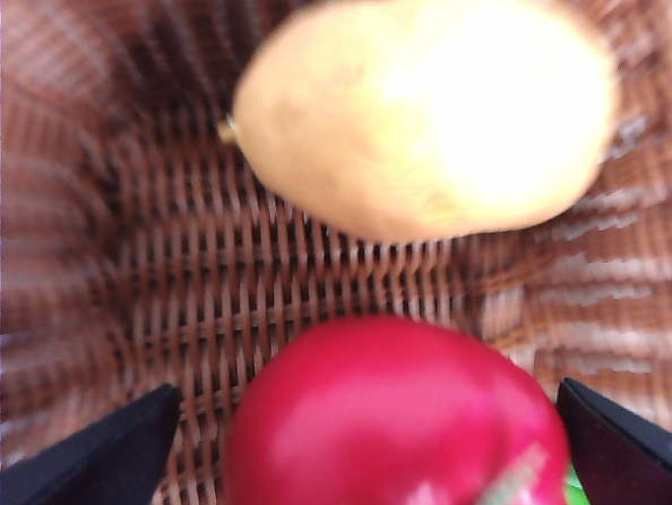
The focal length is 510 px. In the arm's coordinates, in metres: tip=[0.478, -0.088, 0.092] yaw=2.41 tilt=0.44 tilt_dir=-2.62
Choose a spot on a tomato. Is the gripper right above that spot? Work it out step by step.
Tomato: at (396, 435)
Where the gripper would land: (374, 396)
Offset right in the picture ≈ 0.000 m
Offset up in the picture ≈ -0.001 m
Picture right, in the arm's axes = (cos(yaw), sin(yaw)) = (cos(2.41), sin(2.41)) = (-0.744, 0.668)
Picture up, in the arm's axes = (-sin(yaw), cos(yaw)) = (-0.668, -0.744)
Move = offset right × picture right + offset up × picture up = 0.000 × (-0.744, 0.668) + (-0.001) × (-0.668, -0.744) = (0.001, 0.001) m
Goal = tip + move = (0.478, -0.088) + (0.001, 0.001) = (0.479, -0.087) m
Distance to move = √(0.001² + 0.001²) = 0.001 m
Lined up (within 0.02 m)? 0.001 < 0.02, so yes
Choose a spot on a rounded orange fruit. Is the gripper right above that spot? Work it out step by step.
Rounded orange fruit: at (424, 113)
Where the gripper would land: (374, 396)
Offset right in the picture ≈ 0.008 m
Offset up in the picture ≈ 0.063 m
Picture right, in the arm's axes = (cos(yaw), sin(yaw)) = (cos(2.41), sin(2.41)) = (-0.744, 0.668)
Picture up, in the arm's axes = (-sin(yaw), cos(yaw)) = (-0.668, -0.744)
Move = offset right × picture right + offset up × picture up = 0.008 × (-0.744, 0.668) + 0.063 × (-0.668, -0.744) = (-0.048, -0.042) m
Goal = tip + move = (0.478, -0.088) + (-0.048, -0.042) = (0.430, -0.130) m
Distance to move = √((-0.048)² + (-0.042)²) = 0.064 m
Lined up (within 0.02 m)? 0.064 ≥ 0.02, so no
